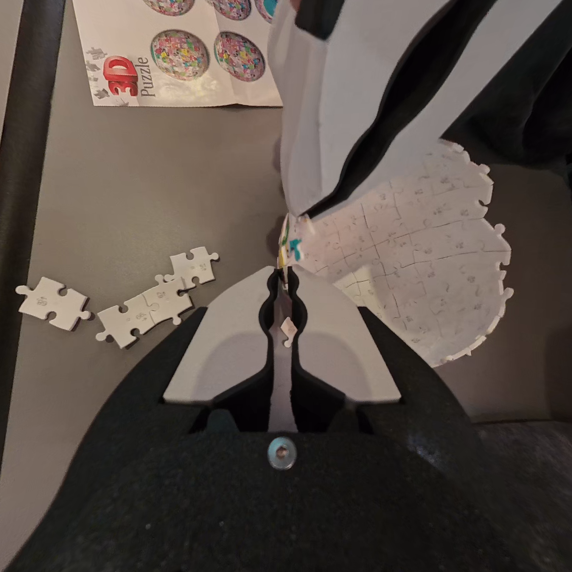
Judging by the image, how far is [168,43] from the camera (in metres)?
0.199

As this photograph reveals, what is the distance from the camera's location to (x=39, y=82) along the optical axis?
17.0 centimetres

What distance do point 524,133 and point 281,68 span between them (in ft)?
1.128

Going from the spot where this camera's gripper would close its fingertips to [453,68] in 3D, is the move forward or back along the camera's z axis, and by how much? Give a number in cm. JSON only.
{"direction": "back", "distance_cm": 7.6}

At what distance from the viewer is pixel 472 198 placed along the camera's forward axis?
0.460 ft

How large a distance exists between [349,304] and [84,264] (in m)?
0.179

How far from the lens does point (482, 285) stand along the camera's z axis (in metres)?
0.143

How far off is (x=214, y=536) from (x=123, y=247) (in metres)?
0.184

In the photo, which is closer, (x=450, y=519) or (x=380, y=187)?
(x=450, y=519)

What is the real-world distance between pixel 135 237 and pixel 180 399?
0.507ft

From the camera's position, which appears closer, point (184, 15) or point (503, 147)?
point (184, 15)

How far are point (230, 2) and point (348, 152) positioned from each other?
0.265 meters

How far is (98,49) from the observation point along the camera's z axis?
183 mm

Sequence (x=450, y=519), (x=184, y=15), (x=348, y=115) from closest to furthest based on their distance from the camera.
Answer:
(x=450, y=519)
(x=348, y=115)
(x=184, y=15)

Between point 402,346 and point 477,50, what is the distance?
0.086 m

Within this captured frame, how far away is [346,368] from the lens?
2.79 inches

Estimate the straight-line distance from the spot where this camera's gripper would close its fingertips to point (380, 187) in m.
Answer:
0.094

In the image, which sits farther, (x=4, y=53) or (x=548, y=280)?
(x=548, y=280)

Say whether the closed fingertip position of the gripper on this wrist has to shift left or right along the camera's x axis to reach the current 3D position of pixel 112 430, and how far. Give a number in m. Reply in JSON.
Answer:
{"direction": "left", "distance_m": 0.040}

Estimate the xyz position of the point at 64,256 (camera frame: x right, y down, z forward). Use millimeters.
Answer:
(-150, -20, 163)

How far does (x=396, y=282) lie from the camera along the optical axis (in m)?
0.193

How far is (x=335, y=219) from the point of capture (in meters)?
0.190

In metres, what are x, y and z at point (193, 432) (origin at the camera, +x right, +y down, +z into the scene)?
(-0.022, 0.035, 0.057)

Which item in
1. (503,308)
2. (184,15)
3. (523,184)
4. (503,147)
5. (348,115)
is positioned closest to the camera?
(348,115)

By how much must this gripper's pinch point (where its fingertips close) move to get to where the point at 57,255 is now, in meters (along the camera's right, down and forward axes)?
(-0.153, -0.011, 0.018)

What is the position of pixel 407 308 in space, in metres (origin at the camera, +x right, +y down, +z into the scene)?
(0.092, 0.017, 0.181)

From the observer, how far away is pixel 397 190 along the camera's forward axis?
0.166 meters
